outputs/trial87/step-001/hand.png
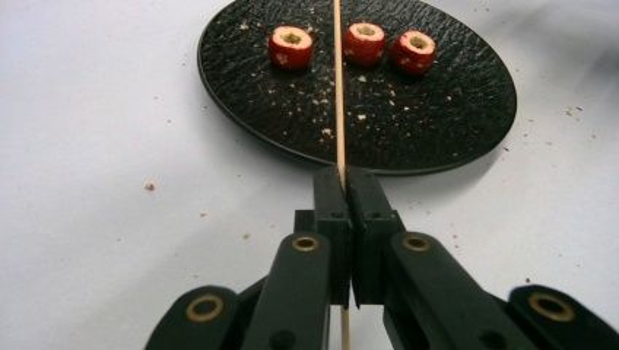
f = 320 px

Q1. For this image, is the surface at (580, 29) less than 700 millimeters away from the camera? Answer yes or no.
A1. yes

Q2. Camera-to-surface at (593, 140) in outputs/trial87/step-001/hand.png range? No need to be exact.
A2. 217 millimeters

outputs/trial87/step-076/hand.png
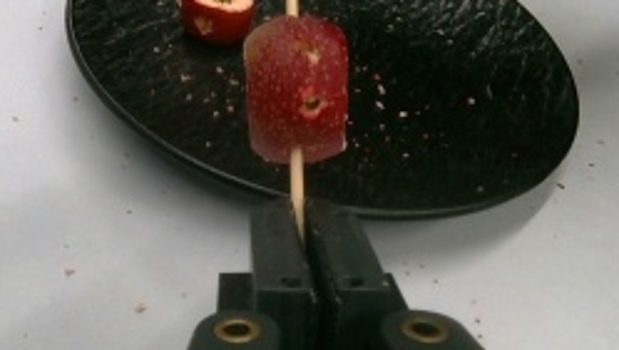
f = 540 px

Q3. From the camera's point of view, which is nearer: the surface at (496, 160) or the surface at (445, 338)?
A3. the surface at (445, 338)

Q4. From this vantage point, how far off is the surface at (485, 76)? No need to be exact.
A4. 247 millimeters

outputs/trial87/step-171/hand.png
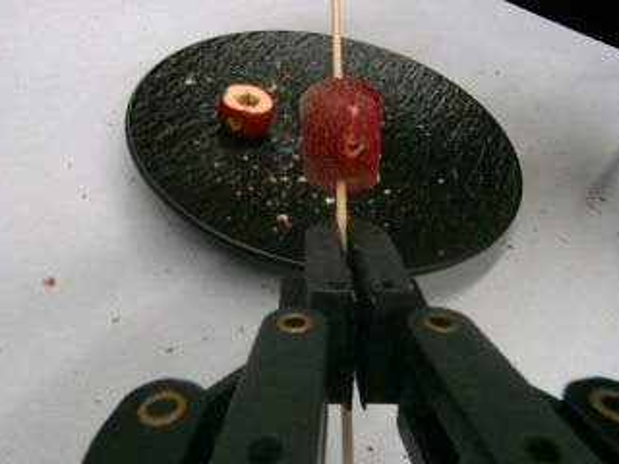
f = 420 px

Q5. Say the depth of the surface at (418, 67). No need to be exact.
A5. 290 millimeters

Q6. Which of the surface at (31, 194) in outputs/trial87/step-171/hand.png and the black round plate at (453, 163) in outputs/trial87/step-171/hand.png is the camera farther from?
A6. the black round plate at (453, 163) in outputs/trial87/step-171/hand.png

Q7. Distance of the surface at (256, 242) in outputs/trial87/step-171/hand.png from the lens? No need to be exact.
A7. 163 millimeters

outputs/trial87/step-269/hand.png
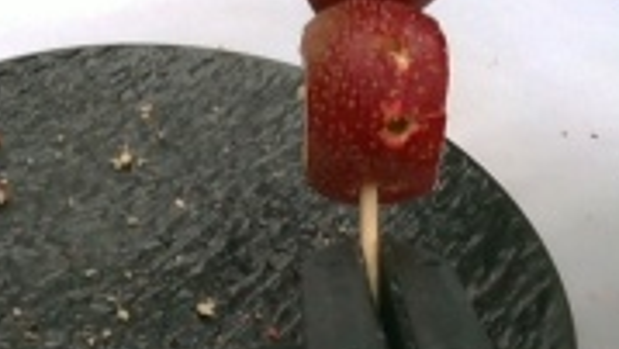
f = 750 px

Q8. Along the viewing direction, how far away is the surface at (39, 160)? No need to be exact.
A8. 233 millimeters

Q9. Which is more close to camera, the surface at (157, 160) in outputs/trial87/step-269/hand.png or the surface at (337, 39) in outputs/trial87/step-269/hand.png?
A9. the surface at (337, 39) in outputs/trial87/step-269/hand.png

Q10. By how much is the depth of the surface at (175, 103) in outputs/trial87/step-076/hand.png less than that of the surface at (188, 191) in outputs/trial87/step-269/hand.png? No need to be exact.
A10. 55 millimeters

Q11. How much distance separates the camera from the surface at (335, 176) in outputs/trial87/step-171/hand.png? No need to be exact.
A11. 95 millimeters

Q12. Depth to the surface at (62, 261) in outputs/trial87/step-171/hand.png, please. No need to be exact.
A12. 167 millimeters

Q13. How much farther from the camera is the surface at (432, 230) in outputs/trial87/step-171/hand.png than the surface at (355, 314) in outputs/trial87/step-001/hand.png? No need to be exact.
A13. 65 millimeters

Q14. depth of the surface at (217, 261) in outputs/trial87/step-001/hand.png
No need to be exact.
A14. 140 millimeters

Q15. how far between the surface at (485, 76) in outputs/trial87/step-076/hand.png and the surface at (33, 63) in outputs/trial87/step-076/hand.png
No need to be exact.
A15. 189 millimeters

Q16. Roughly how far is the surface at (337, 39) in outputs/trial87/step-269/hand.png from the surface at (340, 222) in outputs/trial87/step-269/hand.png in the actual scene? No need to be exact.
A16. 145 millimeters

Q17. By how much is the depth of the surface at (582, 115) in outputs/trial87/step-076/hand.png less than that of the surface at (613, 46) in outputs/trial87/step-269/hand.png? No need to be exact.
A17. 155 millimeters

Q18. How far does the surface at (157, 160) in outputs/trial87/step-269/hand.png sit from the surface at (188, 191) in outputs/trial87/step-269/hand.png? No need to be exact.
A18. 17 millimeters

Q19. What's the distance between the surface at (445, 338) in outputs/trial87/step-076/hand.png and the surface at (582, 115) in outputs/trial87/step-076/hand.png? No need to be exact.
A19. 234 millimeters

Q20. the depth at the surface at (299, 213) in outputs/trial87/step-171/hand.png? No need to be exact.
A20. 191 millimeters

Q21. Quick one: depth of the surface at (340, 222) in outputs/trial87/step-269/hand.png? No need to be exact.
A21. 243 millimeters

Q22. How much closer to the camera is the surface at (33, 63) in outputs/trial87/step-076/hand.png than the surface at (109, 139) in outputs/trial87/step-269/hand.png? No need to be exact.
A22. 42 millimeters

